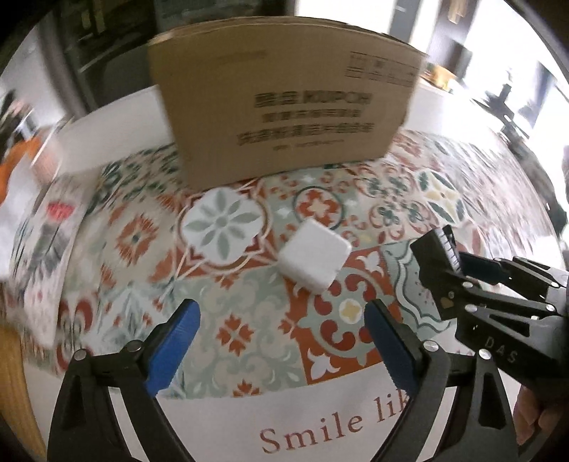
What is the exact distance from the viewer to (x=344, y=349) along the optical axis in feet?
0.49

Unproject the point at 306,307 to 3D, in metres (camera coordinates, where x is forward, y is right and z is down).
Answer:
(0.165, 0.019, 0.051)

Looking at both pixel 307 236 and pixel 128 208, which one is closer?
pixel 307 236

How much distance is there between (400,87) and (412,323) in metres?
0.22

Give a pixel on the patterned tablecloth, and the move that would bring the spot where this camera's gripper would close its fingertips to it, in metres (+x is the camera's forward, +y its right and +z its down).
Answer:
(231,319), offset (0.027, -0.039, 0.025)

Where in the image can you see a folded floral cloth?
(46, 248)

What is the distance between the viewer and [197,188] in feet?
0.65

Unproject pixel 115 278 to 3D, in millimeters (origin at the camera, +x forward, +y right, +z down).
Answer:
(164, -161, 35)

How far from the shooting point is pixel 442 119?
34.9 centimetres

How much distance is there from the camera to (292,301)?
0.17 m

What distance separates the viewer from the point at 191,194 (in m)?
0.21

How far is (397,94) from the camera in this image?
149 millimetres

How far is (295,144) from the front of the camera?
0.19m

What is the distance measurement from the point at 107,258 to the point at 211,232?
12.0cm

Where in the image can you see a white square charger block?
(313,254)

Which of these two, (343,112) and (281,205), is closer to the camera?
(343,112)

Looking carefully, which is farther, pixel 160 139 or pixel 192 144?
pixel 160 139

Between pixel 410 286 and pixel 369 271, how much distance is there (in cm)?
4.6

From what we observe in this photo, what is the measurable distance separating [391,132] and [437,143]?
192 mm

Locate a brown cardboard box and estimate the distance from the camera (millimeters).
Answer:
(284,106), 145 millimeters

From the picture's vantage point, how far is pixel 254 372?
0.462ft
